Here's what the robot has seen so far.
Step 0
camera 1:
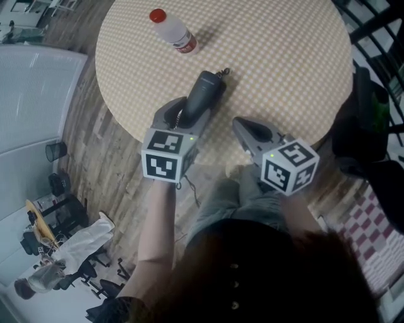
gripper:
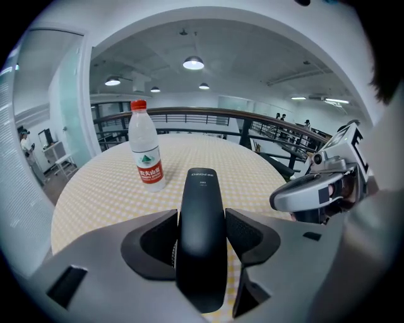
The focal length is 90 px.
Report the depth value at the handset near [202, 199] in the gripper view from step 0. 0.10 m
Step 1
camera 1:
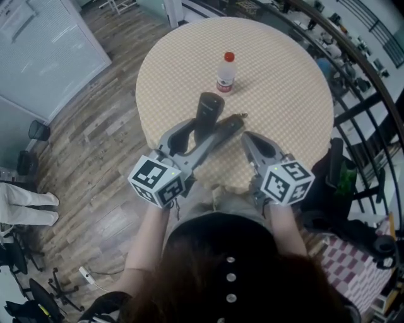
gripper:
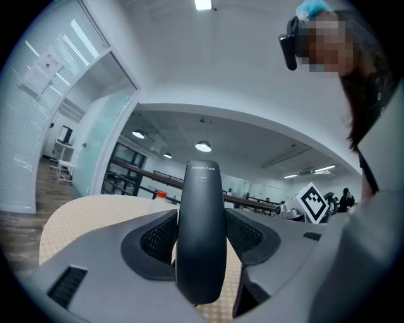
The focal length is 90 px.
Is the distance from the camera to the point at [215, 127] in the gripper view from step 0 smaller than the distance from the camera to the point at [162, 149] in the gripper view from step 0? No
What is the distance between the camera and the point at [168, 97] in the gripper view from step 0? 5.03 m
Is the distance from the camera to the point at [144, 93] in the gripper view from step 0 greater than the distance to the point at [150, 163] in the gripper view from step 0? Yes
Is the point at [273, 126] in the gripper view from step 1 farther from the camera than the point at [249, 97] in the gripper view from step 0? No
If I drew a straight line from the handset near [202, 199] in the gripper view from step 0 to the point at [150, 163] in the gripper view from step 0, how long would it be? 0.16 m
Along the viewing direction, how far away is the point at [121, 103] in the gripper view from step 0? 3.83 m
